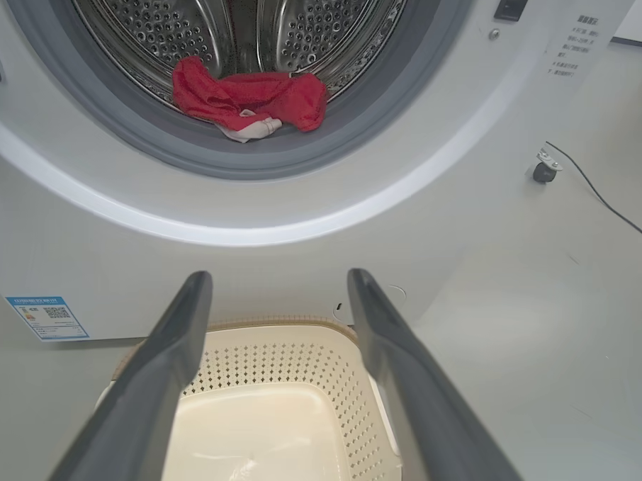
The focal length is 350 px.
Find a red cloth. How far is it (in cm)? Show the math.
Location: (283, 97)
Edges: (173, 86), (324, 110)
Apparent size = √((324 − 173)² + (110 − 86)²) = 153 px
Real size ≈ 15.1 cm
Distance from the camera = focal length × real size / apparent size = 350 × 15.1 / 153 = 34.5 cm
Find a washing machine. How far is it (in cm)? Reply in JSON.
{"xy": [18, 157], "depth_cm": 26.8}
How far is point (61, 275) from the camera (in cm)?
36.6
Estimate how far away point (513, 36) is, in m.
0.253
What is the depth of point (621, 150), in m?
1.107
